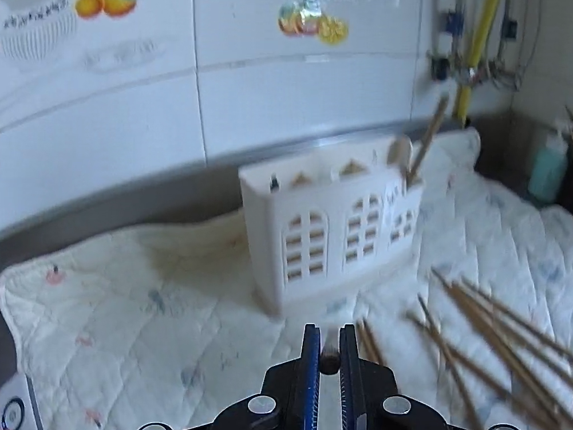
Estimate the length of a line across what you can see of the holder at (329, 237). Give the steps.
Real size ≈ 14.3 cm
Edge pixels: (318, 148), (352, 283)
Size in the image = √((352 - 318)² + (283 - 148)²) = 139 px
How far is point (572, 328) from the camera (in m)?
0.33
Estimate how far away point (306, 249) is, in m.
0.31
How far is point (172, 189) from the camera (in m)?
0.36
